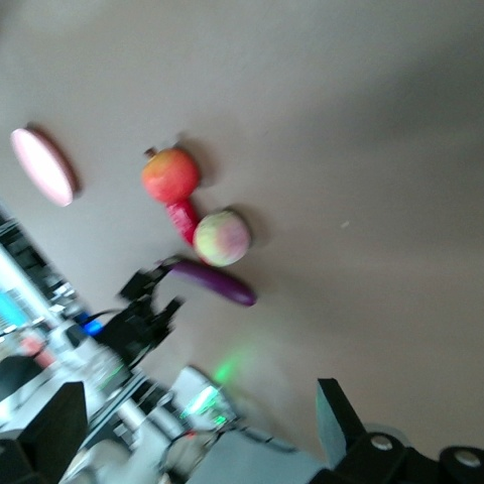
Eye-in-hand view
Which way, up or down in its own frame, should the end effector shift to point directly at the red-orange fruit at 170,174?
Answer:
Move the gripper up.
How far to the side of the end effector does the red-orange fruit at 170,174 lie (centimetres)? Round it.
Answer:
It comes to 6 cm left.
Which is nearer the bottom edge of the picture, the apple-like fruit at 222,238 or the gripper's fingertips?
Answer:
The gripper's fingertips are closer to the bottom edge than the apple-like fruit at 222,238.
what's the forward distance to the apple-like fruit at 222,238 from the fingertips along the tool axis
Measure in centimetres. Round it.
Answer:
It's 38 cm.
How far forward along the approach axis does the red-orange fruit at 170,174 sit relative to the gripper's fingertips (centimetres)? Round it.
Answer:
Roughly 39 cm ahead of the tips.
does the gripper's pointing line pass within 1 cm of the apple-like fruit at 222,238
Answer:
no
